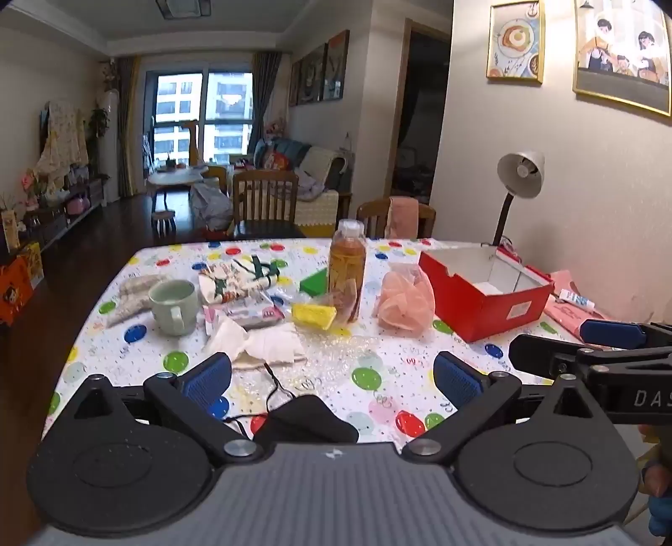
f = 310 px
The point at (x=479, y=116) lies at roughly 1.15 meters from the camera.
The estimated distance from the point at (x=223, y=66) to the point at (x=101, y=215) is 2.96 meters.
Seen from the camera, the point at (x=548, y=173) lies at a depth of 0.89 meters.
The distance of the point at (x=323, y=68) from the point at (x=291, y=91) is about 1.50 meters.
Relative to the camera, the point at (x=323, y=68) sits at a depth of 2.81 meters.
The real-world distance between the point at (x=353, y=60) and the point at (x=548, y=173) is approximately 2.07 meters.
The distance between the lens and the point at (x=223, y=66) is 3.97 meters.
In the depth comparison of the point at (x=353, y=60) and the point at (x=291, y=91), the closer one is the point at (x=353, y=60).
